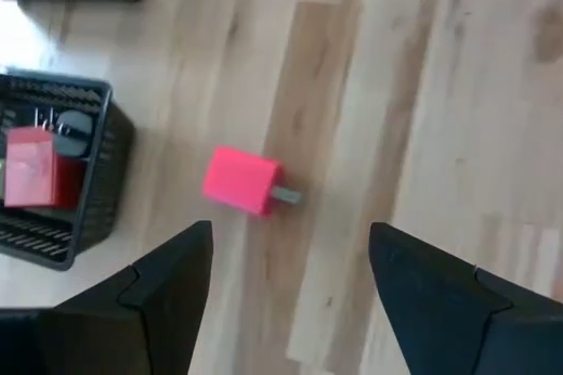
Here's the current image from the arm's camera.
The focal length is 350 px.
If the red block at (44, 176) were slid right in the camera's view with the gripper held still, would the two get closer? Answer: Yes
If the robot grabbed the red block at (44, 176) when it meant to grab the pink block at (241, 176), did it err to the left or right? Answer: Left
